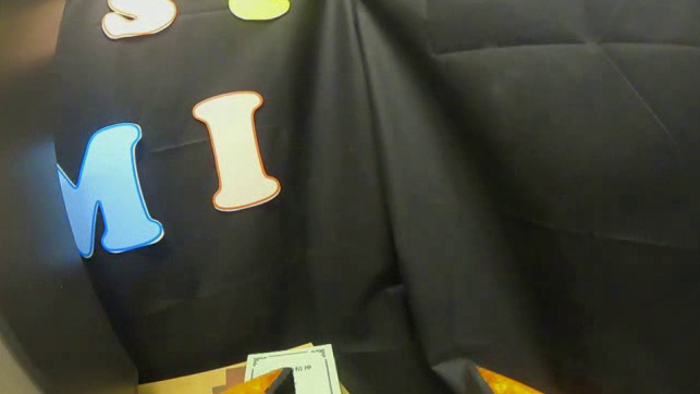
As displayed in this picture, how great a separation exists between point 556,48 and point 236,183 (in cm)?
71.6

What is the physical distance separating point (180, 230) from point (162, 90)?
1.183 ft

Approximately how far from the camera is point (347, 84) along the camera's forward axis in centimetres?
79.8

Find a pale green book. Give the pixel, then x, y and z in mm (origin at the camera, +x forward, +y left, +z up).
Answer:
(310, 390), at (461, 67, -337)

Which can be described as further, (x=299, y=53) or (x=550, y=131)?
(x=299, y=53)

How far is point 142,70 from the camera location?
2.105 ft

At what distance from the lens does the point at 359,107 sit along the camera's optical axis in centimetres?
78.9

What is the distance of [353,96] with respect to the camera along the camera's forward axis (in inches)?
31.27

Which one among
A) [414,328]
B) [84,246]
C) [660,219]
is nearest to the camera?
[660,219]

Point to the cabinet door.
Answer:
[5, 188]

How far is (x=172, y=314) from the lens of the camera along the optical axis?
0.69m

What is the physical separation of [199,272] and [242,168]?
0.949 ft

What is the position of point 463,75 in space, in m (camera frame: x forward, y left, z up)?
(0.593, -0.206, 0.263)

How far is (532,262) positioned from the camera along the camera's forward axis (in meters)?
0.56

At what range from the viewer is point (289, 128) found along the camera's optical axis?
82.3 cm

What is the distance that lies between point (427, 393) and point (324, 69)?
1.07 m

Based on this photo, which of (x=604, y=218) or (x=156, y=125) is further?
(x=156, y=125)

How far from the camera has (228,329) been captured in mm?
761

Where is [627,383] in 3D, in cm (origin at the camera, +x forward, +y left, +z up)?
(40.3, -51.8, -38.5)
